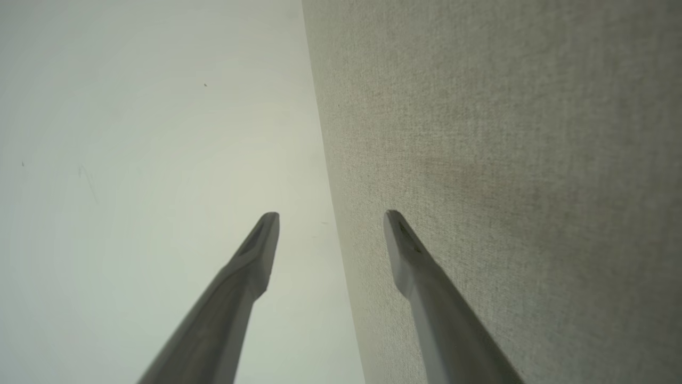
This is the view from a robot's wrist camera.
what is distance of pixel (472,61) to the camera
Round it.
The camera is 10 cm from pixel (472,61).
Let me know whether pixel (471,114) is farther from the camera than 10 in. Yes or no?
No
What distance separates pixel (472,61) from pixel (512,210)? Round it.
Estimated: 6 cm.
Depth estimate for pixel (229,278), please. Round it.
I'd estimate 8 cm.
